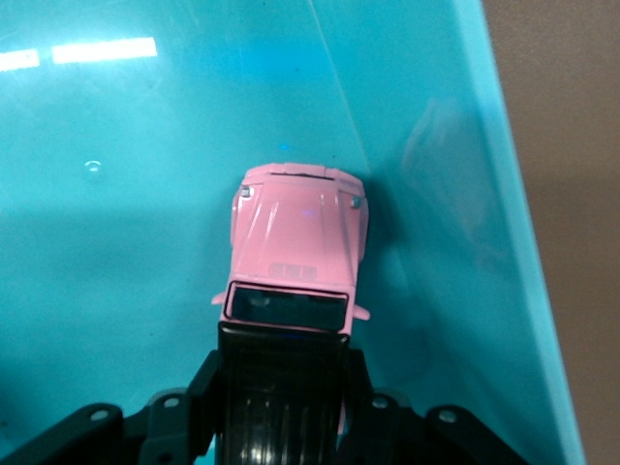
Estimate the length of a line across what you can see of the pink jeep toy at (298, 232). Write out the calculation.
True size ≈ 5.8 cm
Edges: (289, 327), (305, 164)
Size in pixels = √((305 − 289)² + (327 − 164)²) = 164 px
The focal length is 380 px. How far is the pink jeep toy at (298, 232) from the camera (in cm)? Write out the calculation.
Distance = focal length × true size / size in pixels = 380 × 5.8 / 164 = 13.4 cm
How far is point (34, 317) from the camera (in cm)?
16.9
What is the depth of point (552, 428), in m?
0.105
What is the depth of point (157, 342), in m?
0.175
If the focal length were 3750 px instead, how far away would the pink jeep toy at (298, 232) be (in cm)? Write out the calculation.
Distance = focal length × true size / size in pixels = 3750 × 5.8 / 164 = 132.6 cm
